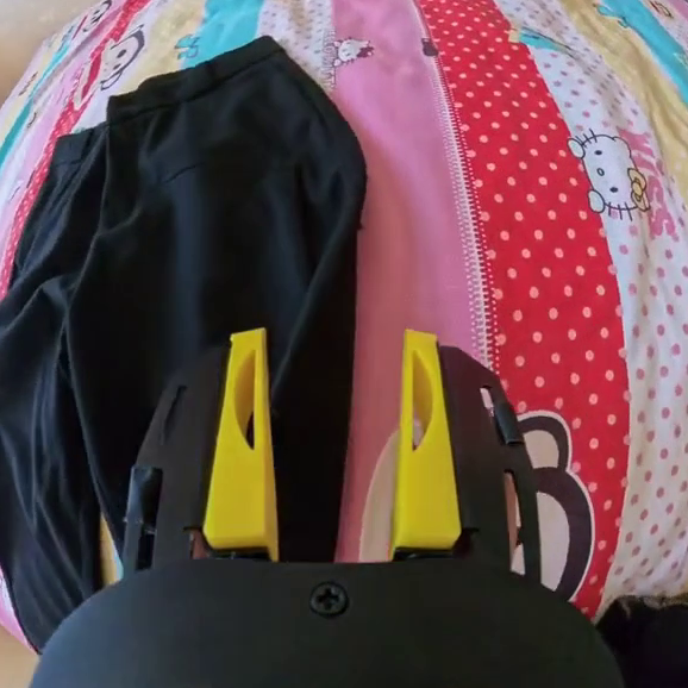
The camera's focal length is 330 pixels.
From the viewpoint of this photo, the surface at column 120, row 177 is 28 cm away.
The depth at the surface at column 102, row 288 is 25 cm.
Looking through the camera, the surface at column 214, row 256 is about 26 cm away.
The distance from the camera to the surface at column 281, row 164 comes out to 27 cm.
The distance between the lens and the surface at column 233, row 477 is 7 cm.
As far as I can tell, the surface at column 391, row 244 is 25 cm from the camera.
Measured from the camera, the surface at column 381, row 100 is 27 cm away.
